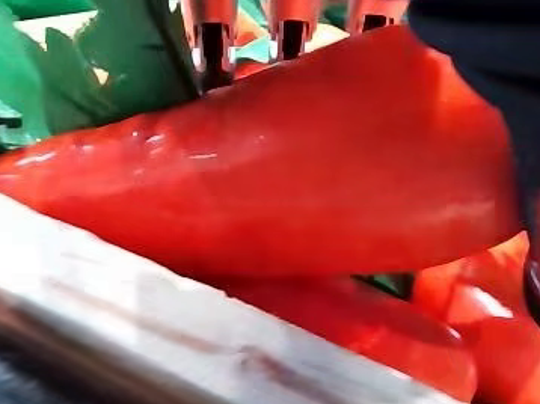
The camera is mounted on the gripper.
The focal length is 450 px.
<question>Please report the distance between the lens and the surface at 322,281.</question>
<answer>12.1 centimeters</answer>
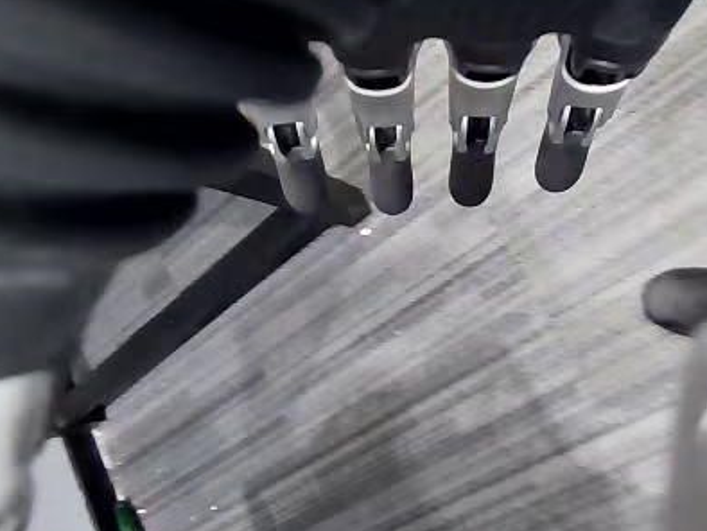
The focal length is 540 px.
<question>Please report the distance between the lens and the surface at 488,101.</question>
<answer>14.9 centimeters</answer>
